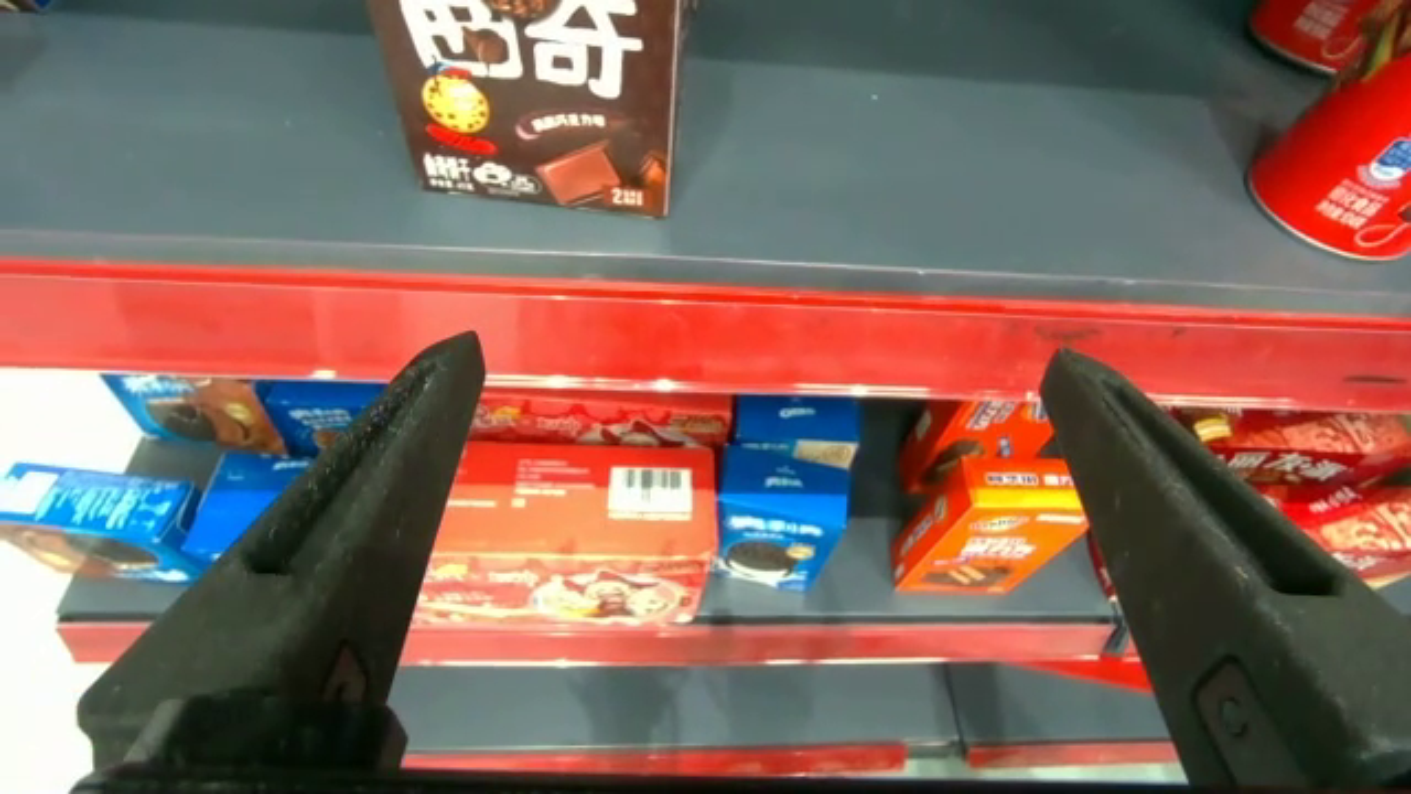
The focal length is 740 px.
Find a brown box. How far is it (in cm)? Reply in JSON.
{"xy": [532, 78], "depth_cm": 21.7}
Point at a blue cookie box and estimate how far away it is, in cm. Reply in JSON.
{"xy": [252, 477], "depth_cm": 56.4}
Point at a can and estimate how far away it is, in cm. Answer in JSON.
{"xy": [1330, 177], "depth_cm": 28.3}
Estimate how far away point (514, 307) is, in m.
0.247
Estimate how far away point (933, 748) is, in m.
0.962
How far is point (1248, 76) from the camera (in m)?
0.367
